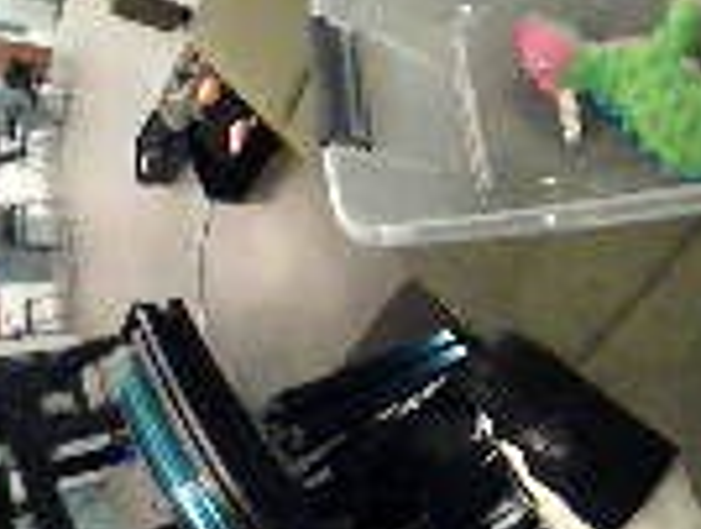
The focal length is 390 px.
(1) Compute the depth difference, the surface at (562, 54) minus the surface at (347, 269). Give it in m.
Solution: Just about -0.95 metres.
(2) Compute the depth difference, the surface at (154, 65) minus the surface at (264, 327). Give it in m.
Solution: Just about 0.76 metres.
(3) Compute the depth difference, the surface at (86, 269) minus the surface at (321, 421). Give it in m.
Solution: Just about 3.00 metres.
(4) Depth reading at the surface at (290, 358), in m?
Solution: Roughly 1.46 metres from the viewpoint.
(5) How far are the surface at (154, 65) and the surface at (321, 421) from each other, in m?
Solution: Looks like 2.75 metres.
